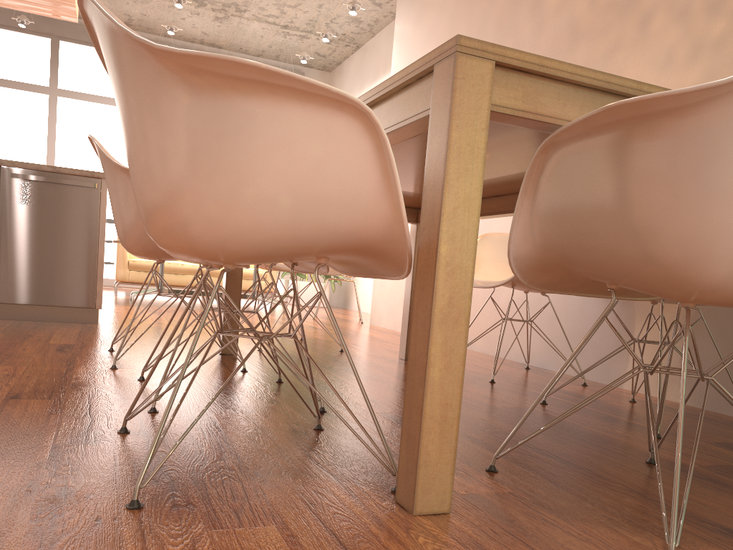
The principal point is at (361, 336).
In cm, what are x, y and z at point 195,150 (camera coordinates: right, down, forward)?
(-27, -30, 103)

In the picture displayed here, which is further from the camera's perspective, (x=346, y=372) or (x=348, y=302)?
(x=348, y=302)

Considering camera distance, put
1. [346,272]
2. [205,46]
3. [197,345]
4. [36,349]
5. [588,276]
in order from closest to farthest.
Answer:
[588,276]
[346,272]
[36,349]
[197,345]
[205,46]

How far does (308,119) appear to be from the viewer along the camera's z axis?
40.9 inches

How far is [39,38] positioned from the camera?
7.92 metres

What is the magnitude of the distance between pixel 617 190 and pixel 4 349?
241 cm

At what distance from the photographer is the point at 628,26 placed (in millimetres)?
2990

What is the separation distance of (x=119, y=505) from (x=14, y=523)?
0.16m

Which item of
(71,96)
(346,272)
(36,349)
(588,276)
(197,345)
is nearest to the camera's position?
(588,276)

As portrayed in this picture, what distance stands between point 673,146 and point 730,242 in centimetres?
18

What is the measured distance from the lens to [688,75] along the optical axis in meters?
2.66

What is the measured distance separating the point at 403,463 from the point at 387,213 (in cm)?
45

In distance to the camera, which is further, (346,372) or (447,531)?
(346,372)

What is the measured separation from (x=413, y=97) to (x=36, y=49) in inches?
335

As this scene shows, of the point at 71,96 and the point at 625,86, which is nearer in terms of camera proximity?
the point at 625,86

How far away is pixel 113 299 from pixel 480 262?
4219mm

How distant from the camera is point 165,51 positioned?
953 millimetres

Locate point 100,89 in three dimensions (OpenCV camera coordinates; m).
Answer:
(-3.40, -3.22, 8.24)

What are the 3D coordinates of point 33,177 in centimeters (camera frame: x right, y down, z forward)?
(-186, -90, 357)

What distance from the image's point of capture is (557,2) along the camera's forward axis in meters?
3.48

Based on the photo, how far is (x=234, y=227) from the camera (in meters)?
1.09

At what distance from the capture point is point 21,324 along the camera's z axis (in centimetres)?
345

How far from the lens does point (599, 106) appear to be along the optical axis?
1166 mm
